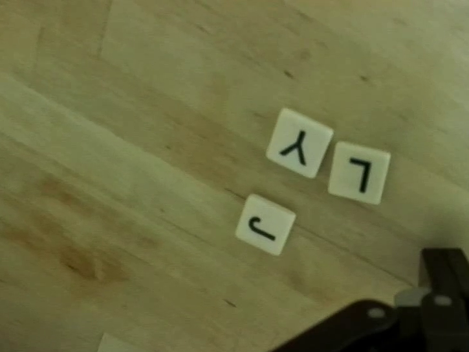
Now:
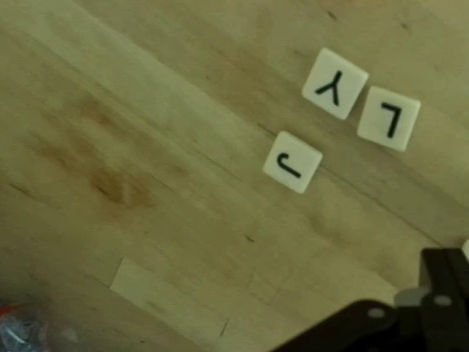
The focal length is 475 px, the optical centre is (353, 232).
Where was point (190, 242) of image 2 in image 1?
[170, 311]
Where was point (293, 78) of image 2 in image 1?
[256, 140]
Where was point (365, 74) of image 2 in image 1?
[329, 131]
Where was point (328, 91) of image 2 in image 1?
[294, 151]
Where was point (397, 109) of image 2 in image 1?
[366, 163]
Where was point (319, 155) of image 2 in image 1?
[292, 215]
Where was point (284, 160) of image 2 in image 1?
[257, 224]
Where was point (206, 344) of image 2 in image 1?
out of view
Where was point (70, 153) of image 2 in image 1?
[35, 234]
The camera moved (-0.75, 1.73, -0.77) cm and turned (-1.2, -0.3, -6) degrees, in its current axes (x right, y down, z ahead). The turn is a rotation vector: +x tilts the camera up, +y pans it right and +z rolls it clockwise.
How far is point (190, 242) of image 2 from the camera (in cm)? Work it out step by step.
Match in image 1: (170, 311)
Lens distortion: small
With the camera's turn undone = (170, 311) rotated by (1.2, 0.3, 6) degrees = (167, 281)
Disparity in y = 281 − 242 = 39 px
Pixels from centre = 281 − 232 = 49 px
Depth = (focal length × move down − pixels from centre × move ahead) ÷ disparity = (475 × 1.73 − 49 × (-0.77)) ÷ 39 = (821.75 − (-37.73)) ÷ 39 = 859.48 ÷ 39 = 22.0 cm
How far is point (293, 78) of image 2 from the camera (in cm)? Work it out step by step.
Match in image 1: (256, 140)
Lens distortion: small
With the camera's turn undone = (256, 140) rotated by (1.2, 0.3, 6) degrees = (269, 120)
Disparity in y = 120 − 78 = 42 px
Pixels from centre = 120 − 232 = -112 px
Depth = (focal length × move down − pixels from centre × move ahead) ÷ disparity = (475 × 1.73 − (-112) × (-0.77)) ÷ 42 = (821.75 − 86.24) ÷ 42 = 735.51 ÷ 42 = 17.5 cm
